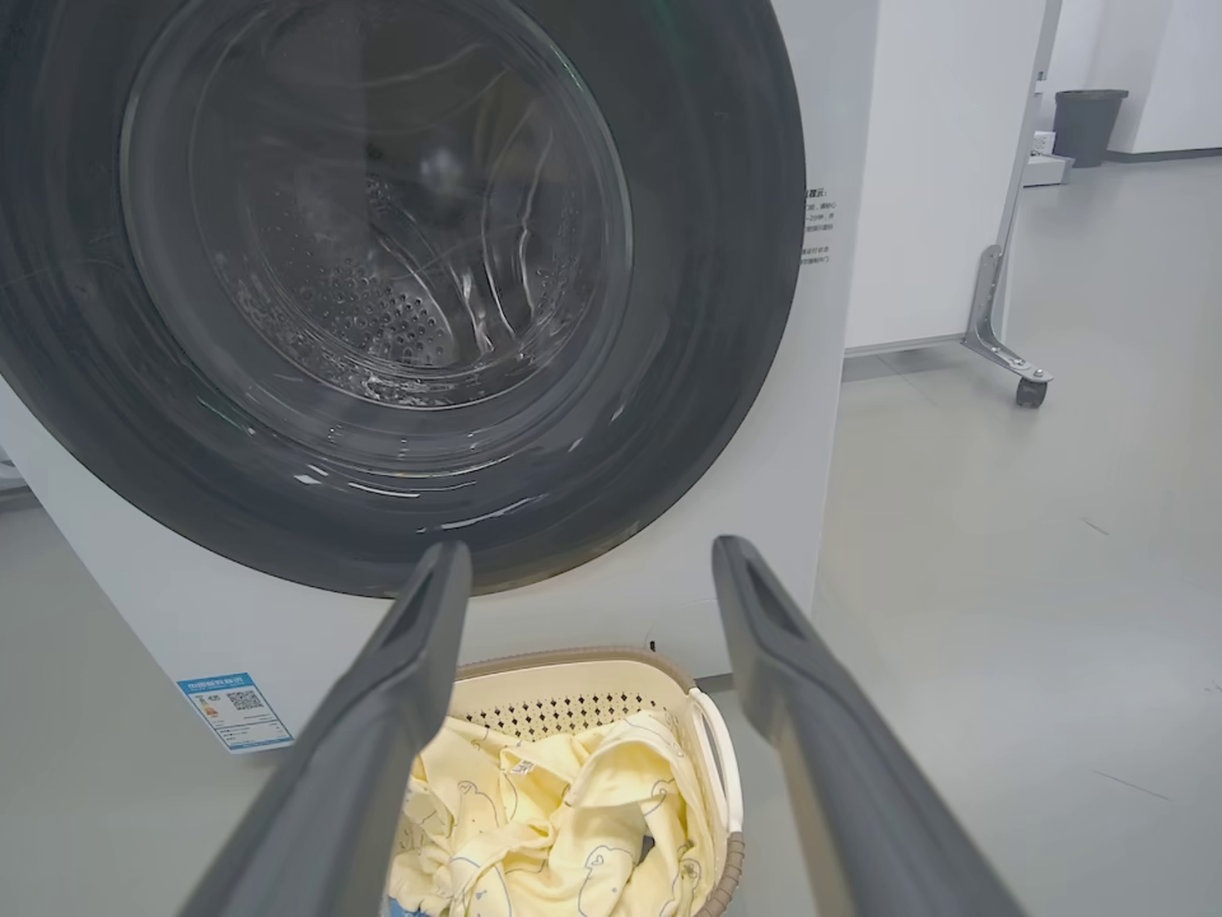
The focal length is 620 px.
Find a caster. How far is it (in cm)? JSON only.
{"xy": [1032, 390], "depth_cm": 105.2}
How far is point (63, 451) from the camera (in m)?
0.426
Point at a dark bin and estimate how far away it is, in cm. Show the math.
Location: (1090, 106)
Opposite edges: (1088, 168), (1091, 90)
Size in the image = √((1091 - 1088)² + (168 - 90)²) = 78 px
Physical size ≈ 30.7 cm
Distance = focal length × physical size / size in the image = 620 × 30.7 / 78 = 244.0 cm
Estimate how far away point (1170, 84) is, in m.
2.357
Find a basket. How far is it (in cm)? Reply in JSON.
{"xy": [535, 696], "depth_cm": 54.2}
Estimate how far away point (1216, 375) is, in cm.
109.1
